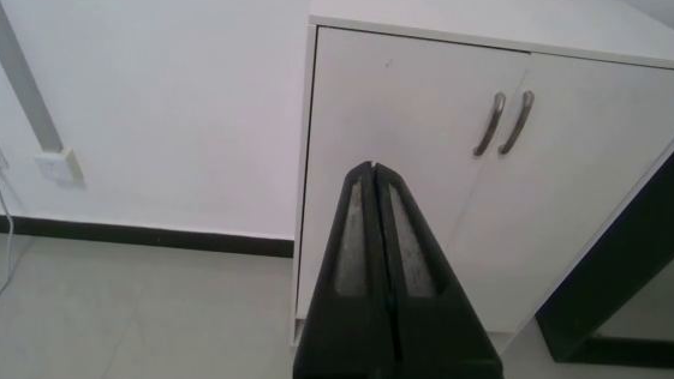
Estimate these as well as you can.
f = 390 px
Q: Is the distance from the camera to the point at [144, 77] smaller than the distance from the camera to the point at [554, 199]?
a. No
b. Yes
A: a
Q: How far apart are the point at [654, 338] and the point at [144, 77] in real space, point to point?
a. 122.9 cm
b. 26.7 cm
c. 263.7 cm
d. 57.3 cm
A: a
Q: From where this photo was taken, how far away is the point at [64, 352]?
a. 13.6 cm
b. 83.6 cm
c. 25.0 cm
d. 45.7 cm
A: b
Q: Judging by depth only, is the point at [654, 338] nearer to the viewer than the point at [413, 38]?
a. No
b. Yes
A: a
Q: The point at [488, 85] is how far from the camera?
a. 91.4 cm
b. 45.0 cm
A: b
